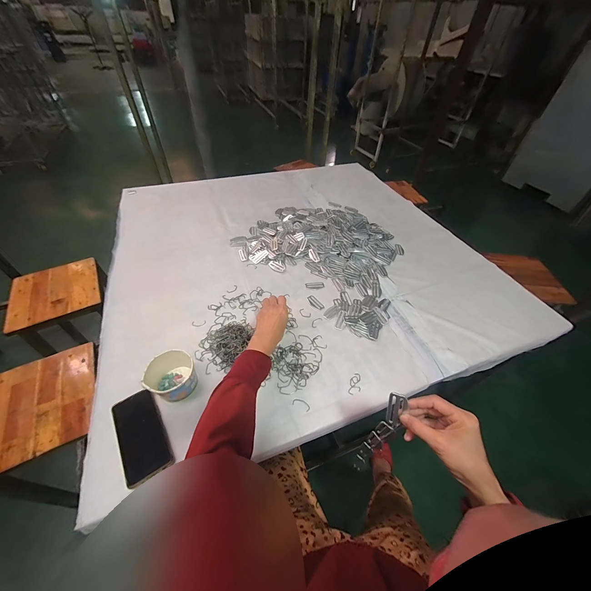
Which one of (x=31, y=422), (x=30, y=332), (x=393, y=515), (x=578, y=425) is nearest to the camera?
(x=393, y=515)

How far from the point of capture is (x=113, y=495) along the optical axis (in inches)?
16.68

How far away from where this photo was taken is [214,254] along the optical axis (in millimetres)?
884

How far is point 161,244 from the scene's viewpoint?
90.2 centimetres

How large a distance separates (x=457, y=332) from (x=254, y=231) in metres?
0.74

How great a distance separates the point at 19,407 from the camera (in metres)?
0.67

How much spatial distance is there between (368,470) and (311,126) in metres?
2.41

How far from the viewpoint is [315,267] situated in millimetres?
848

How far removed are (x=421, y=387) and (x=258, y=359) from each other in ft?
1.26

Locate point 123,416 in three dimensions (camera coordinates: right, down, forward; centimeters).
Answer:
(-34.5, 24.3, 51.3)

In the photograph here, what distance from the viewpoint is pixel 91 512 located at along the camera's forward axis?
16.31 inches

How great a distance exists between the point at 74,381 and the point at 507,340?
1.21 meters

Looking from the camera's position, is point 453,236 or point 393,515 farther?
point 453,236

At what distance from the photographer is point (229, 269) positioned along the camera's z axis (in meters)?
0.83

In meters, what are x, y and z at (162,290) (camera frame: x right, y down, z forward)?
(-0.392, -0.014, 0.753)

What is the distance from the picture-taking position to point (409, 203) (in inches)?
45.77

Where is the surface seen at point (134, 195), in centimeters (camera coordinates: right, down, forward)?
(-68.6, -42.6, 109.0)

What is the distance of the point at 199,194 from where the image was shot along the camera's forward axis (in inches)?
45.20

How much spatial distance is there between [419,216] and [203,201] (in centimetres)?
93.4

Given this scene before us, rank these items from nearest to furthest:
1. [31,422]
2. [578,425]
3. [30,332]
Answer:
[31,422], [30,332], [578,425]

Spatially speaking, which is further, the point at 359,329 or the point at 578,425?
the point at 578,425

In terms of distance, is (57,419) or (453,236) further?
(453,236)

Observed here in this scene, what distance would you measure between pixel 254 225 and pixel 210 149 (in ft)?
6.37
